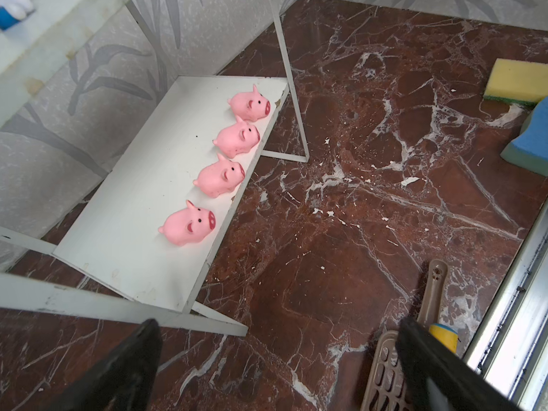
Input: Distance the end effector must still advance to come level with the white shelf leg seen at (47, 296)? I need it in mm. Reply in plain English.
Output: The approach depth from the fingertips to the white shelf leg seen at (47, 296) is about 24 mm.
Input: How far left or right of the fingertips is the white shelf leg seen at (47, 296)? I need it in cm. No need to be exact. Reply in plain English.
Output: The TCP must translate sideways to align with the white shelf leg seen at (47, 296), by 11 cm left.
